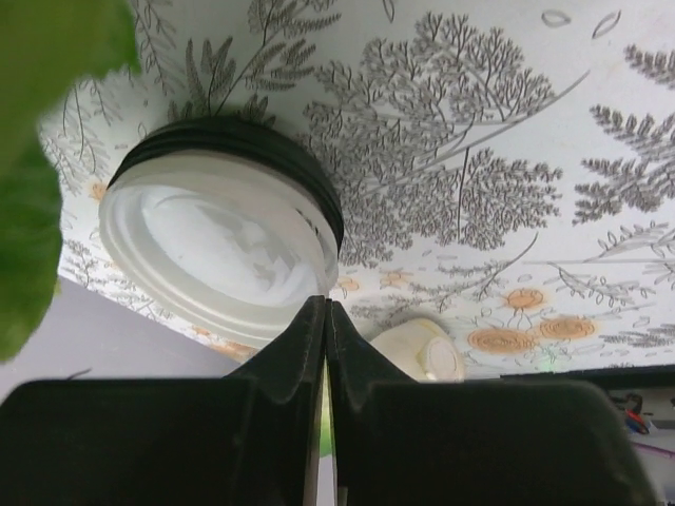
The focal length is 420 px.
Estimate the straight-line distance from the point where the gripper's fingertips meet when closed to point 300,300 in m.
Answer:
0.018

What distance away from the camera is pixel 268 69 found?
13.1cm

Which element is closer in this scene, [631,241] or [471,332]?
[631,241]

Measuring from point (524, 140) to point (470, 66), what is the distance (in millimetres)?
33

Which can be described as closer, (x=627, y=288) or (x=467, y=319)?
(x=627, y=288)

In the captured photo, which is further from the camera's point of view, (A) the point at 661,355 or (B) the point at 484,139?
(A) the point at 661,355

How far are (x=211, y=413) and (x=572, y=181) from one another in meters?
0.151

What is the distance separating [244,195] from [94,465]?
106 millimetres

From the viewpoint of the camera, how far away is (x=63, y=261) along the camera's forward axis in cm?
29.9

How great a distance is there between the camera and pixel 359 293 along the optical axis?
0.804 ft

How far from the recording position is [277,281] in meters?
0.165

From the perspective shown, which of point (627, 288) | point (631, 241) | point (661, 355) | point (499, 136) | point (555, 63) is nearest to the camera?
point (555, 63)

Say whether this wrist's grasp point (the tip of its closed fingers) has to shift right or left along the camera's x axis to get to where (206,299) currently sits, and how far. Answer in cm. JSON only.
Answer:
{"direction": "left", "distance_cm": 5.2}

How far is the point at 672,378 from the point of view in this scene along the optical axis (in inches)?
10.15

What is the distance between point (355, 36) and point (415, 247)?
10.3 cm

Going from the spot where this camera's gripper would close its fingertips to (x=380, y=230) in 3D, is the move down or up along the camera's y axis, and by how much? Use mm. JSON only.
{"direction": "up", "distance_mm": 30}

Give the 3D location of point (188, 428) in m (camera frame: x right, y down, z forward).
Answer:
(-0.011, 0.013, 0.032)

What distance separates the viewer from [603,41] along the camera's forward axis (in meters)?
0.105

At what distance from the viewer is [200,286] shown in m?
0.180

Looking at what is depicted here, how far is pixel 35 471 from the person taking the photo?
0.097 ft

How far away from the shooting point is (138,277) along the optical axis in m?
0.169

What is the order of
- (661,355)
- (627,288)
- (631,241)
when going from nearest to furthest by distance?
1. (631,241)
2. (627,288)
3. (661,355)

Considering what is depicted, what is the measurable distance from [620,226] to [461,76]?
0.299 ft

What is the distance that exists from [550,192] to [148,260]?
15.6 centimetres

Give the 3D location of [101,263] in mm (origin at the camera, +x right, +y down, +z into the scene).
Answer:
(-158, 4, 285)

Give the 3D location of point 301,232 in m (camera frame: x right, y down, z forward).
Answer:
(-0.009, -0.008, 0.139)

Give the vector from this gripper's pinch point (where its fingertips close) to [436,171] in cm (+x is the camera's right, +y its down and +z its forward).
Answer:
(4.1, -5.0, 0.4)
